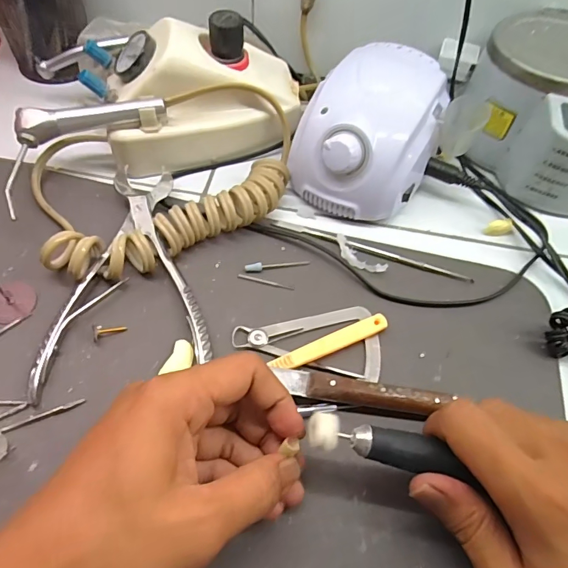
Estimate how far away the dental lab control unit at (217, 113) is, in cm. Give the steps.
Edges: (118, 97), (299, 98)
Actual size ≈ 15.4 cm
Size in the image = sqrt((299 - 118)^2 + (98 - 97)^2) = 181 px
Focal length ≈ 430 px
Distance from the camera = focal length * actual size / size in the image = 430 * 15.4 / 181 = 36.6 cm
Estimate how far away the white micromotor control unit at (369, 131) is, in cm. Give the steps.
Edges: (413, 47), (328, 214)
Actual size ≈ 15.5 cm
Size in the image = sqrt((413 - 328)^2 + (214 - 47)^2) = 187 px
Distance from the camera = focal length * actual size / size in the image = 430 * 15.5 / 187 = 35.6 cm
